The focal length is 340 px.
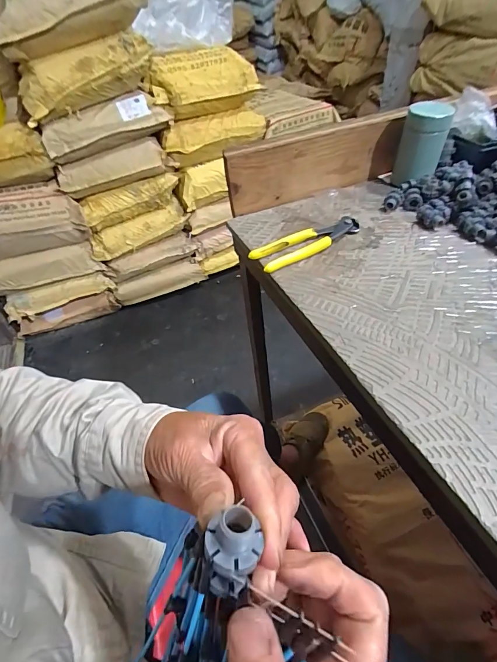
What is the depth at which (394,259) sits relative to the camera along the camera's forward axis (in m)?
0.43

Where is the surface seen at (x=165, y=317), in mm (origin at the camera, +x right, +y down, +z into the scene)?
(-366, -58, 1515)

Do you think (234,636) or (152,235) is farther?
(152,235)

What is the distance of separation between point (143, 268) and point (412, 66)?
1.84 meters

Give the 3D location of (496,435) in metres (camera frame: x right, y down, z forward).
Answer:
(0.193, 0.081, 0.266)

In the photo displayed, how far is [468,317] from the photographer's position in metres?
0.35

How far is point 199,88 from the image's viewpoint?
120.0cm

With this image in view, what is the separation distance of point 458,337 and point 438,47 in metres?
2.09

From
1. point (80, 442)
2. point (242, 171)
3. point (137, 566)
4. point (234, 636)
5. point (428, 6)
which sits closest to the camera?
point (234, 636)

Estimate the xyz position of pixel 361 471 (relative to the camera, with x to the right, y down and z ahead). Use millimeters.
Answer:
(265, 329, 799)

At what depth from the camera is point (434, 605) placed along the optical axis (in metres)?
0.64

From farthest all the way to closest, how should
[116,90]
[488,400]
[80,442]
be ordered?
[116,90] > [488,400] > [80,442]

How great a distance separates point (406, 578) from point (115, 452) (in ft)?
2.37

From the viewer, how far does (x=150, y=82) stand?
118.9cm

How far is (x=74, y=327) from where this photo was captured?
147.3 cm

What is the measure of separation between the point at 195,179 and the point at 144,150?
0.22 meters

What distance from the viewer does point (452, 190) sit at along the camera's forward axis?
0.48 metres

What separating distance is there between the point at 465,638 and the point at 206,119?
63.41 inches

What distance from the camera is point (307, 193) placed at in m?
0.57

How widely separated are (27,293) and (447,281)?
1.44 meters

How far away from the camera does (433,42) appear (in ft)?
5.59

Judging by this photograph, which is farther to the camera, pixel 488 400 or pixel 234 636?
pixel 488 400

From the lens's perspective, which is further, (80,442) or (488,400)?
(488,400)
